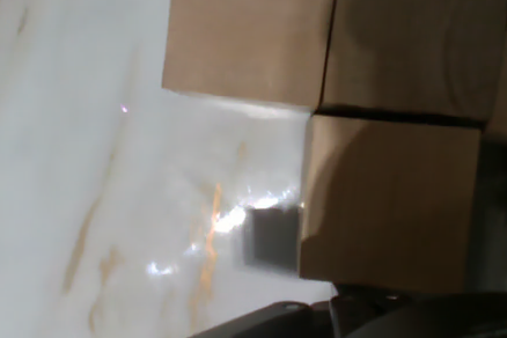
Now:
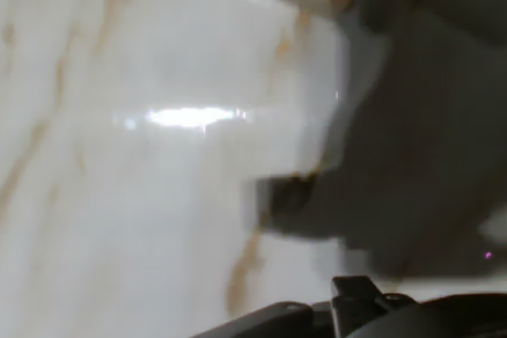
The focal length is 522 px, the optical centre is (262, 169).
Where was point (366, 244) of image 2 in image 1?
out of view
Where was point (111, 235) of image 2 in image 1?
out of view
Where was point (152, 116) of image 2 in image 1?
out of view
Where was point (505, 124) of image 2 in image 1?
out of view
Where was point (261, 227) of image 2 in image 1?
out of view
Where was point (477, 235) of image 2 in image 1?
out of view
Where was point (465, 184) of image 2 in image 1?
out of view
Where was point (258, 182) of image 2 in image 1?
out of view
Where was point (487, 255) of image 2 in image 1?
out of view
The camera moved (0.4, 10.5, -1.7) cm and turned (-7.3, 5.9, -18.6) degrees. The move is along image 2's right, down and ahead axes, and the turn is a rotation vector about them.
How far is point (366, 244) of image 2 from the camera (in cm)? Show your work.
Same point in image 1: out of view, so can't triangulate
Estimated depth ≈ 29.4 cm
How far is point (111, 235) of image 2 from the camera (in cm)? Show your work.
Same point in image 1: out of view, so can't triangulate
Estimated depth ≈ 29.2 cm
